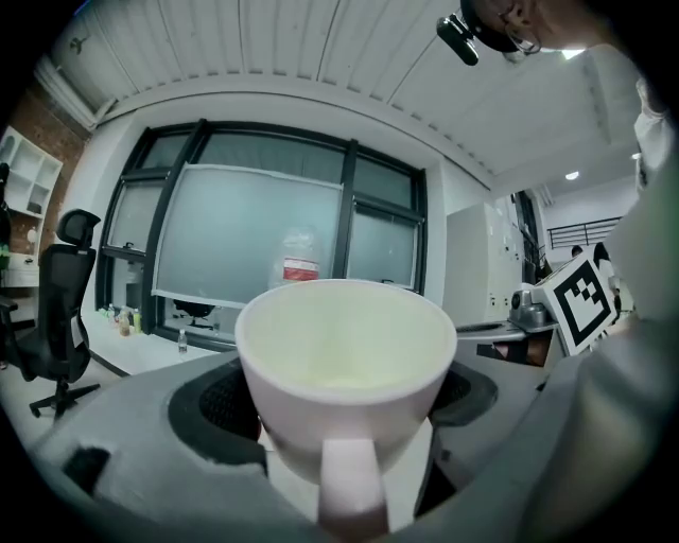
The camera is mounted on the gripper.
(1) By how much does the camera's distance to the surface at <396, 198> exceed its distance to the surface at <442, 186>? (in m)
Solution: The depth of the surface at <396, 198> exceeds that of the surface at <442, 186> by 0.31 meters.
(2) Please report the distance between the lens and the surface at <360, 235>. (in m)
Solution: In this image, the depth of the surface at <360, 235> is roughly 1.45 meters.
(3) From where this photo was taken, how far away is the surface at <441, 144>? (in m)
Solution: The surface at <441, 144> lies at roughly 1.34 meters from the camera.
